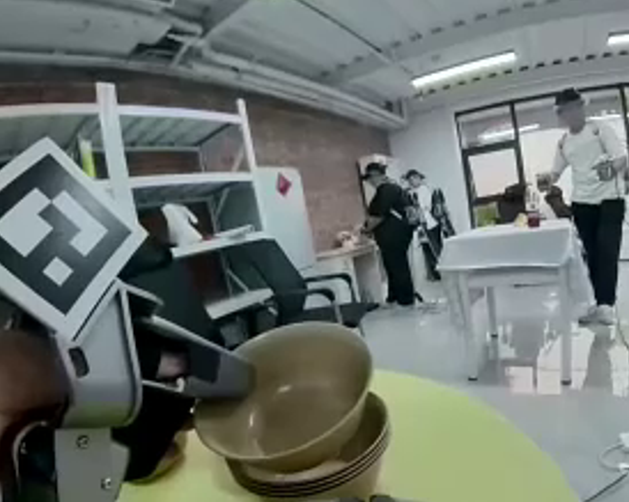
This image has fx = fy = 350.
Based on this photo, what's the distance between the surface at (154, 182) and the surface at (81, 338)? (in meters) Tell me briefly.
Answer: roughly 2.10 m
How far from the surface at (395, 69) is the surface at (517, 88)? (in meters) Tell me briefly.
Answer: approx 1.89 m
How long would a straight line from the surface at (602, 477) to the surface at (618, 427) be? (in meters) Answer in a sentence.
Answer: It comes to 0.34 m.
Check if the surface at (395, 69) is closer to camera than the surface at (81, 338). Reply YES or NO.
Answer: NO.
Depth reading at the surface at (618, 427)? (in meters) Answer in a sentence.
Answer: The camera is 0.98 m from the surface at (618, 427).
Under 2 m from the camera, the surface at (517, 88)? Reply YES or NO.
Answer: NO.
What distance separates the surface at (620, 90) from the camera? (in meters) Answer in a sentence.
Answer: It's roughly 3.79 m from the lens.
